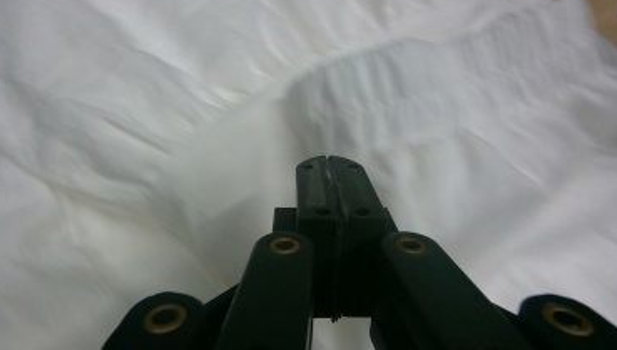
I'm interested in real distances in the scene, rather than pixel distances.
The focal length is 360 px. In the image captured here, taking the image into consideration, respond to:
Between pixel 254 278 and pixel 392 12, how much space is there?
10.49 inches

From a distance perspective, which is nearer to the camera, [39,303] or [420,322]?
[420,322]

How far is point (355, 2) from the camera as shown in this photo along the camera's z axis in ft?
0.91

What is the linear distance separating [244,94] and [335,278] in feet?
0.55

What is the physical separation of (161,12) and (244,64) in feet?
0.24

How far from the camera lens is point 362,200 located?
89 millimetres

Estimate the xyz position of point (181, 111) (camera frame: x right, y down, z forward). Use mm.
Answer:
(-75, -37, 209)

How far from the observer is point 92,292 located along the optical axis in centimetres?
15.6

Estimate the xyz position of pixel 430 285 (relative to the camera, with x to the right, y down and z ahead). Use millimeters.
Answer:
(21, 19, 64)

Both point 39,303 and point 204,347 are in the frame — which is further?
point 39,303

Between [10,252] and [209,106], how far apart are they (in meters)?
0.12

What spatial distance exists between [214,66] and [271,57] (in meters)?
0.04

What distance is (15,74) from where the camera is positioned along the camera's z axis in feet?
0.67

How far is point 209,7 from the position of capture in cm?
25.5

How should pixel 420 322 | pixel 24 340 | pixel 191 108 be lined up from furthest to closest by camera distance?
pixel 191 108 > pixel 24 340 > pixel 420 322

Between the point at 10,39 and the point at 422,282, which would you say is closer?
the point at 422,282

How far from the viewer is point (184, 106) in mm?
211

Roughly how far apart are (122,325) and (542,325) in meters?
0.07

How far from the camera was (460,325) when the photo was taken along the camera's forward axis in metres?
0.06

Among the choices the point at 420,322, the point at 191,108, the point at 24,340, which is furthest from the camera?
the point at 191,108

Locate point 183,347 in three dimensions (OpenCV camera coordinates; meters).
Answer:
(-0.019, 0.026, 0.053)

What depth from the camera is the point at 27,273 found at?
155 millimetres

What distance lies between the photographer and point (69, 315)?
15.0cm
